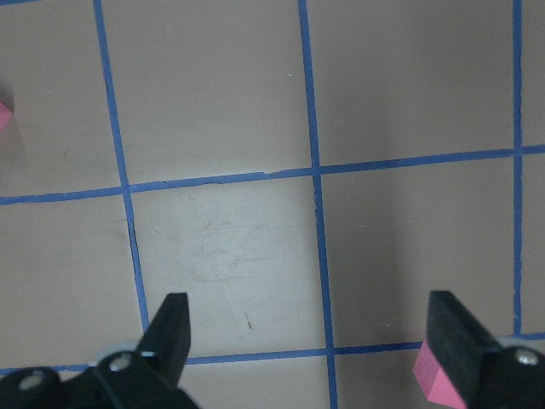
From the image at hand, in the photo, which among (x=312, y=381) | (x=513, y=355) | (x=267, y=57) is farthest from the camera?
(x=312, y=381)

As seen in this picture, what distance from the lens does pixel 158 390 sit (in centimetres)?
8.2

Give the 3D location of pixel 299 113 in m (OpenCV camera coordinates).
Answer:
(0.024, -0.106, 0.476)

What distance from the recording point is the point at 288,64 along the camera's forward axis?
467 millimetres

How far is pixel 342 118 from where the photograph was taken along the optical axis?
1.557ft

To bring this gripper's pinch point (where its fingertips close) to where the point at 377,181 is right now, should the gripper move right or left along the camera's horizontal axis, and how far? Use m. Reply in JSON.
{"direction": "right", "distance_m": 0.108}

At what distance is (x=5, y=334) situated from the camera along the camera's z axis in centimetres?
53.8

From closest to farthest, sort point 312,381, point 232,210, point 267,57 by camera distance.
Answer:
point 267,57 < point 232,210 < point 312,381

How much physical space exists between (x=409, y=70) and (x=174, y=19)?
28.0 centimetres

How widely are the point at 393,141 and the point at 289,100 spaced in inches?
5.27

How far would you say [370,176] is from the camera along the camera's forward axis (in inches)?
19.07

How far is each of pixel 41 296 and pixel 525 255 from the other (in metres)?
0.625

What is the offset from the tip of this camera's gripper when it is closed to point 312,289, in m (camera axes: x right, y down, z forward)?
(0.030, 0.072, 0.351)

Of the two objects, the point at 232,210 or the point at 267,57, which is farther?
the point at 232,210

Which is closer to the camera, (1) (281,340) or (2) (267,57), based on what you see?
(2) (267,57)

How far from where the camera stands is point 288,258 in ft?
1.657

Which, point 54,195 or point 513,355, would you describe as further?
point 54,195

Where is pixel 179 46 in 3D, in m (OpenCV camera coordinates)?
(-0.118, -0.184, 0.469)

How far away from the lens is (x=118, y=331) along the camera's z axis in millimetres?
530

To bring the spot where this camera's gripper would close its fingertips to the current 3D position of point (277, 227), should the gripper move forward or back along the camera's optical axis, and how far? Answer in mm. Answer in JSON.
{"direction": "forward", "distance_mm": 340}

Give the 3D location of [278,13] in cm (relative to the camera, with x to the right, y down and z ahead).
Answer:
(-0.1, -21.9, 45.9)

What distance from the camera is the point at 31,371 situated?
9.4cm

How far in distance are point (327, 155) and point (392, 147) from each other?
3.06 inches

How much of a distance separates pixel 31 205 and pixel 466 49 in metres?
0.564

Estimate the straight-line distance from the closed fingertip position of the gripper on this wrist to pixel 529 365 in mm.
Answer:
81

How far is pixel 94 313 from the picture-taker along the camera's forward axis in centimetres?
52.8

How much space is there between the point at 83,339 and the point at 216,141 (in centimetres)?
32.3
